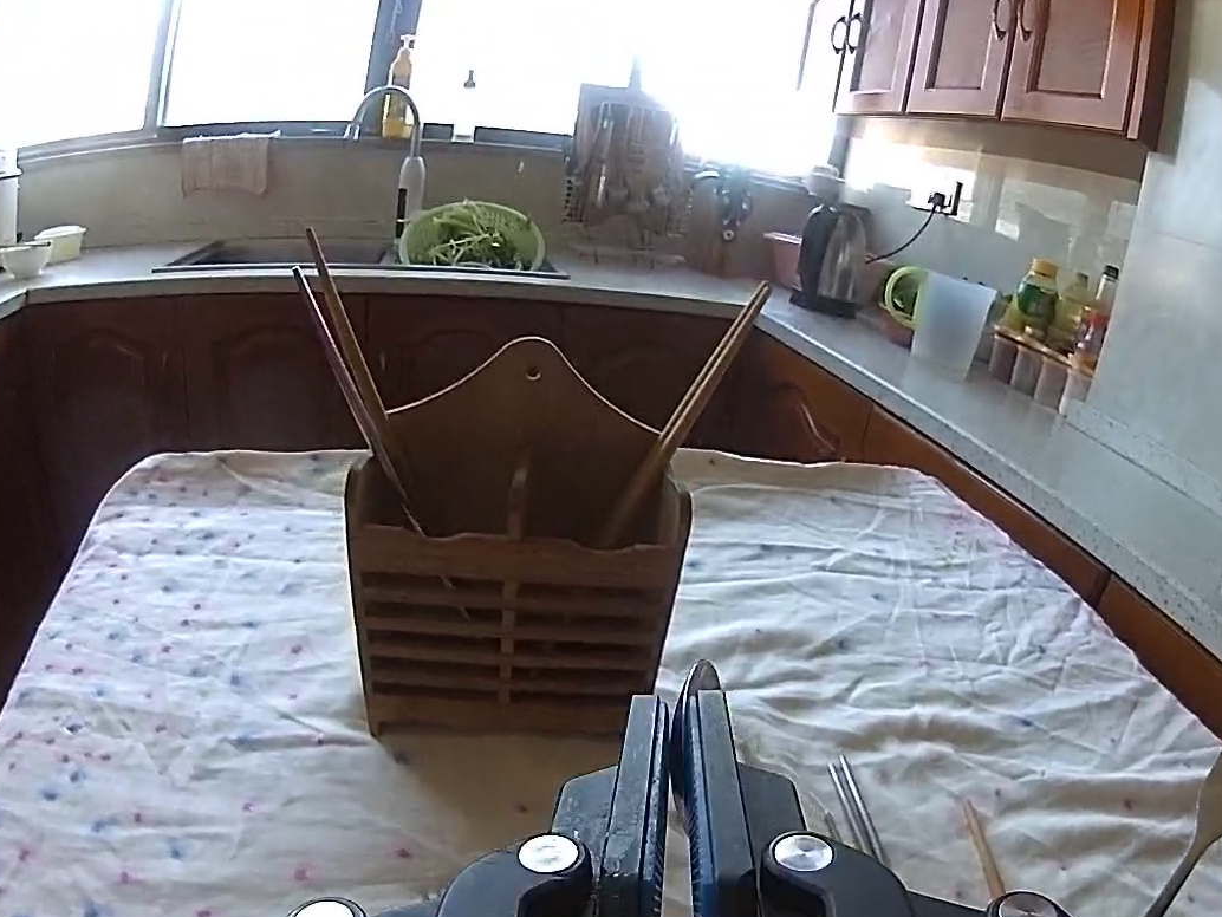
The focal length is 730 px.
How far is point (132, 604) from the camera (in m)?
0.371
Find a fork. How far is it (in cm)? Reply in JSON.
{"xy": [1207, 828], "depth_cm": 18.4}
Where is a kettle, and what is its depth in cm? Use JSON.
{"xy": [834, 261], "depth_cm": 142.2}
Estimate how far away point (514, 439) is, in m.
0.343
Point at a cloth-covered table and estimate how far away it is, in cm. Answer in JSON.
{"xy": [941, 604], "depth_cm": 54.5}
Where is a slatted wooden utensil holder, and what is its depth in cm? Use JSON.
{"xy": [515, 610], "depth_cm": 31.7}
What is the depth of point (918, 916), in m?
0.066
